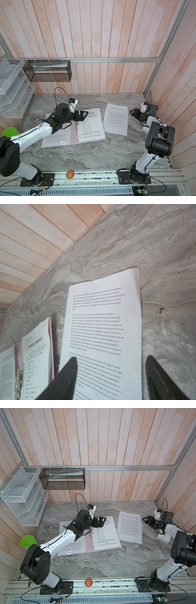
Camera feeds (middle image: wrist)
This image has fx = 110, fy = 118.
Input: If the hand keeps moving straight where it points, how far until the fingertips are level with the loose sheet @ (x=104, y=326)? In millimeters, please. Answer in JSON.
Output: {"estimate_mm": 110}
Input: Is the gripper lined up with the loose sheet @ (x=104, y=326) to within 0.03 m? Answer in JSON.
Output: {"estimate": false}
